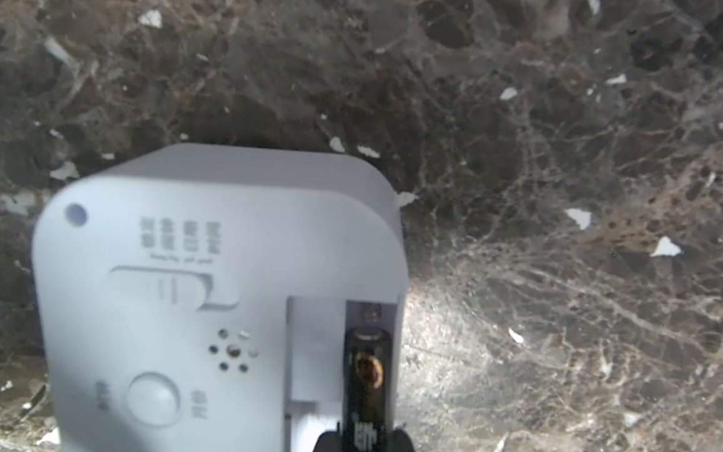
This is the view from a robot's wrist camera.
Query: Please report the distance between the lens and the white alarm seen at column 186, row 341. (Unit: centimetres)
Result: 8.7
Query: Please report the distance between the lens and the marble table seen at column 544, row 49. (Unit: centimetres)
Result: 11.2
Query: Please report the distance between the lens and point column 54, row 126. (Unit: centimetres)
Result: 12.2
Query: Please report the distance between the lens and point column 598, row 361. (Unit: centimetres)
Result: 13.9
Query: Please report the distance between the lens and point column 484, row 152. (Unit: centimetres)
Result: 12.1
